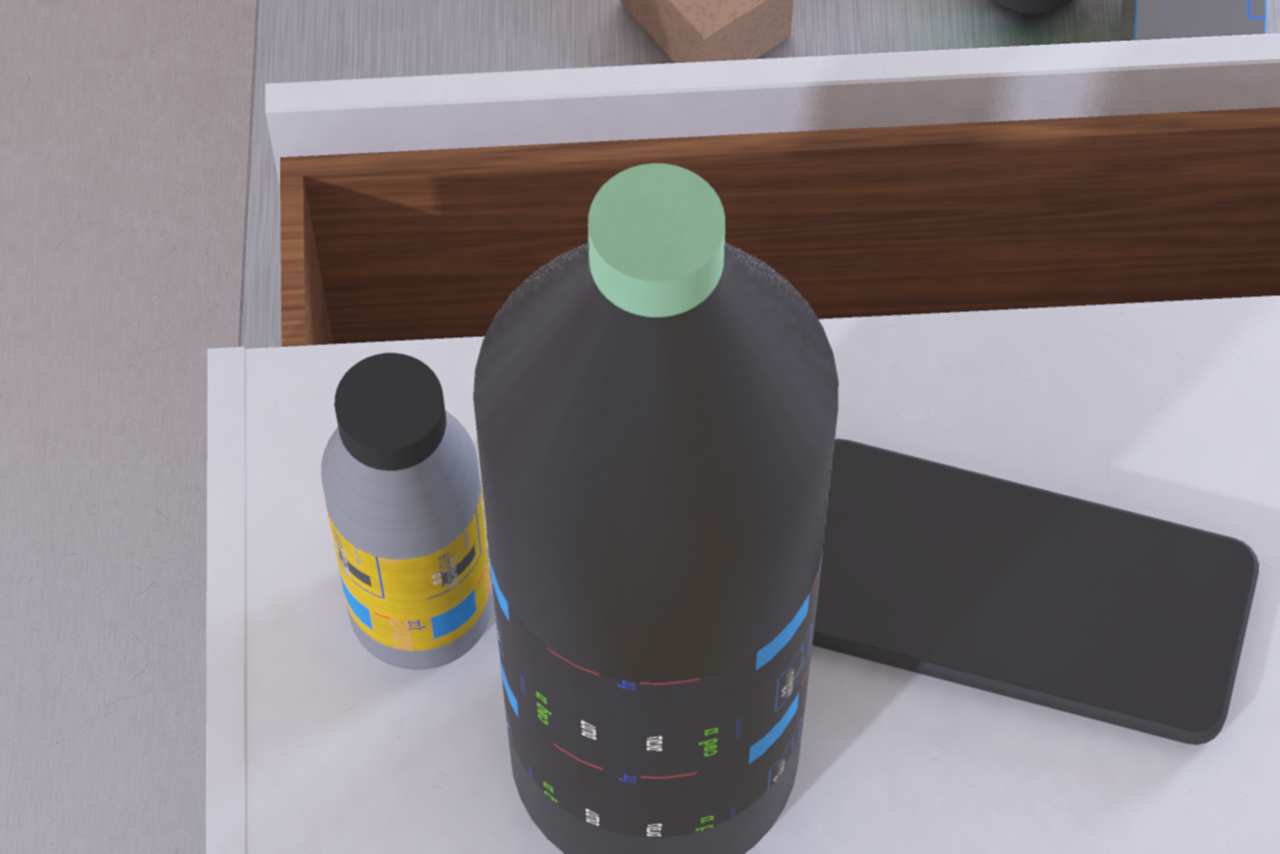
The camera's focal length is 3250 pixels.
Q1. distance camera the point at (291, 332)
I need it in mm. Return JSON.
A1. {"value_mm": 1102}

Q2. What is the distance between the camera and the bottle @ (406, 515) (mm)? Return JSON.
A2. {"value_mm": 909}

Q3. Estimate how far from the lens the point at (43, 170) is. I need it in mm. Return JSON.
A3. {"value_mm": 2551}

